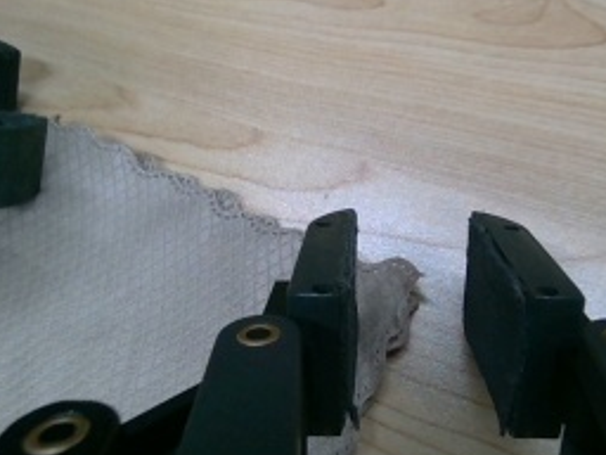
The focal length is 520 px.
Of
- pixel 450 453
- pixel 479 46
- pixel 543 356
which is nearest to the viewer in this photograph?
pixel 543 356

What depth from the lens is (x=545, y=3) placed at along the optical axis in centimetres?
14.3

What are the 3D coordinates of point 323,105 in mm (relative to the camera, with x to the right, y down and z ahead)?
(6, -34, 147)

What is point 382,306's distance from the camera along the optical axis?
11.2 centimetres

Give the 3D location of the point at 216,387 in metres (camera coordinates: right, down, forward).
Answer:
(-0.010, 0.019, 0.061)

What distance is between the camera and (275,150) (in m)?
0.144

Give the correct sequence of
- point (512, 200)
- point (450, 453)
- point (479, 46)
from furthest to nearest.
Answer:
point (479, 46), point (512, 200), point (450, 453)

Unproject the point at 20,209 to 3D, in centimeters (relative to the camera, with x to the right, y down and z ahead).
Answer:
(-7.9, -0.5, 15.6)

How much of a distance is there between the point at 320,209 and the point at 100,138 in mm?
73

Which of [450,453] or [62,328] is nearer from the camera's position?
[450,453]

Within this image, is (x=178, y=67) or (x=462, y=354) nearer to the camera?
(x=462, y=354)

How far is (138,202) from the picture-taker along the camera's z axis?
0.485 feet

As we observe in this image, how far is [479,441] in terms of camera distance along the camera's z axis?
98 mm

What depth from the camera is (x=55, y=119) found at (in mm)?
170

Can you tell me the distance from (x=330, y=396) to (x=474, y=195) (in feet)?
0.224

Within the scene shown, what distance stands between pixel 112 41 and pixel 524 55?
0.435 feet

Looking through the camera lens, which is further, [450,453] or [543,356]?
[450,453]

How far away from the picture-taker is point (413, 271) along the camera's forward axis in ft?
0.382

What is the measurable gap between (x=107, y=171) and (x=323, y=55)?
0.232 feet

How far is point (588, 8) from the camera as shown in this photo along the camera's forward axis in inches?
5.44

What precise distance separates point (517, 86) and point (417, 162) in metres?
0.035

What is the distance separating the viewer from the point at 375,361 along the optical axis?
0.356 feet

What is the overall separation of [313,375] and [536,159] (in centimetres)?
8.2
